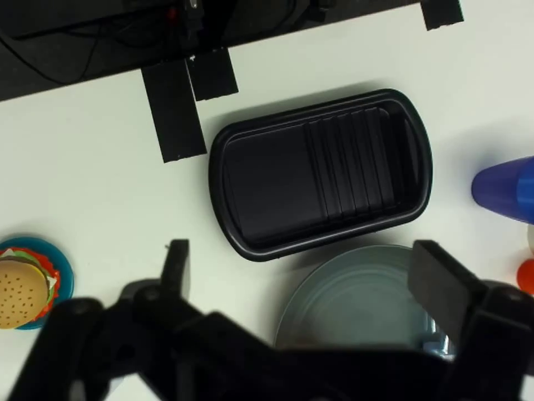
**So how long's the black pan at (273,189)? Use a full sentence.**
Based on the photo, the length of the black pan at (273,189) is estimated at 26.4 centimetres.

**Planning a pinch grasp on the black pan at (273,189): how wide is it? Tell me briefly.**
In reality, the black pan at (273,189) is 15.8 centimetres wide.

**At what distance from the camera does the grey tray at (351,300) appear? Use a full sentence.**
The distance between the lens and the grey tray at (351,300) is 49.8 centimetres.

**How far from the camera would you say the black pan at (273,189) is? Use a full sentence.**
Relative to the camera, the black pan at (273,189) sits at a depth of 48.3 centimetres.

